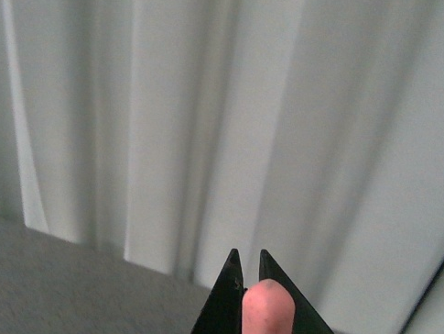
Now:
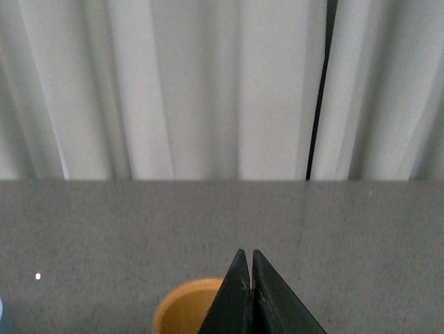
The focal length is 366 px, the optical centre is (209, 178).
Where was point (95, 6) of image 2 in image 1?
[210, 102]
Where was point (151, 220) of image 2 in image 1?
out of view
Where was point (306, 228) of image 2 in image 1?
out of view
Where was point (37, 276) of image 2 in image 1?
out of view
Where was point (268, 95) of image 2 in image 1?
[383, 254]
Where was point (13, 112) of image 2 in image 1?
[92, 175]
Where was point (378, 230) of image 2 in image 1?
out of view
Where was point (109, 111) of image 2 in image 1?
[191, 205]
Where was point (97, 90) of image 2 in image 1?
[185, 184]
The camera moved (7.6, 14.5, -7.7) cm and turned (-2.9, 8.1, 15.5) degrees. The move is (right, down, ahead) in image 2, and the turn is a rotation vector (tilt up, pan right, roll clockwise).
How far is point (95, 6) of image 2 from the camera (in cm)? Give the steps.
Same point in image 1: (210, 102)
Lens distortion: small
Without the rotation = (210, 102) rotated by (2.9, -8.1, -15.5) degrees = (135, 91)
Disparity in y = 91 - 6 = 85 px
Pixels from centre = 91 - 178 = -87 px
Depth = (focal length * move down - pixels from centre * move ahead) / disparity = (366 * 14.5 - (-87) * (-7.7)) / 85 = (5307 - 669.9) / 85 = 4637.1 / 85 = 54.6 cm
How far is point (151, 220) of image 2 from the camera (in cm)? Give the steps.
Same point in image 1: out of view, so can't triangulate
Depth by eye: about 55.3 cm
